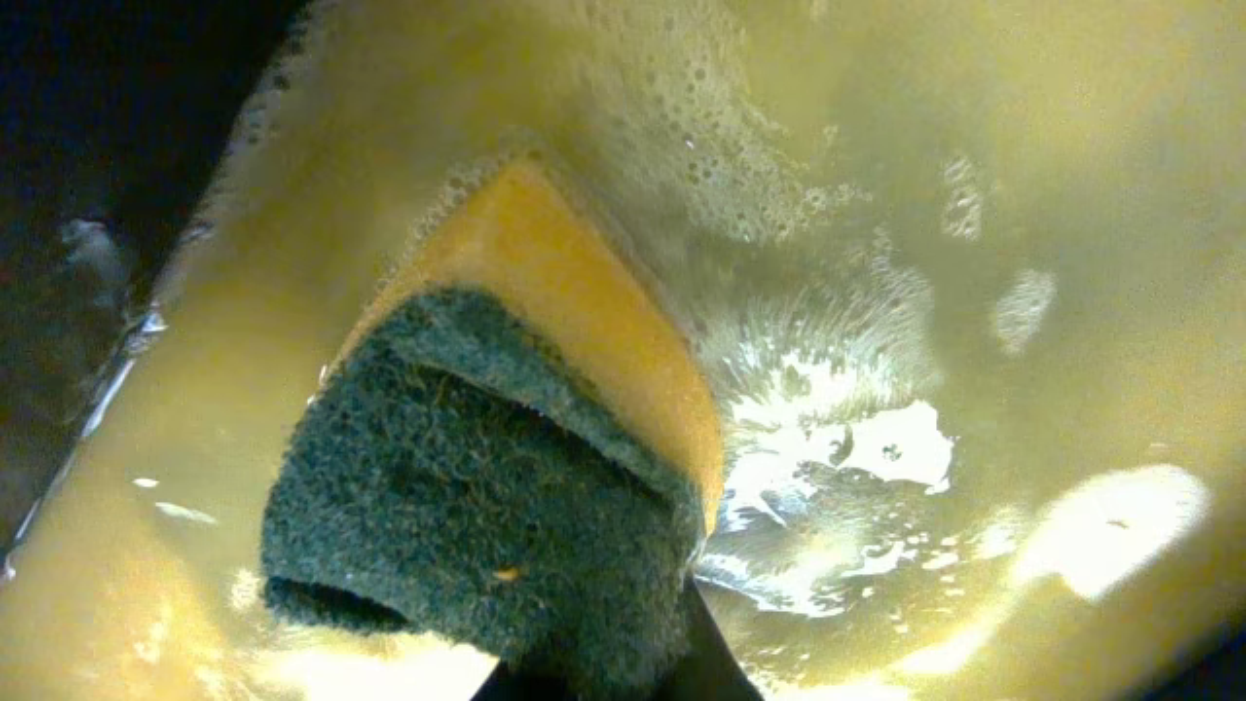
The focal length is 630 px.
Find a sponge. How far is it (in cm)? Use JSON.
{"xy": [491, 518], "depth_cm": 6.7}
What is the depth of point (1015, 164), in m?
0.080
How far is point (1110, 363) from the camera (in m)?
0.092
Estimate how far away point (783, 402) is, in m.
0.091
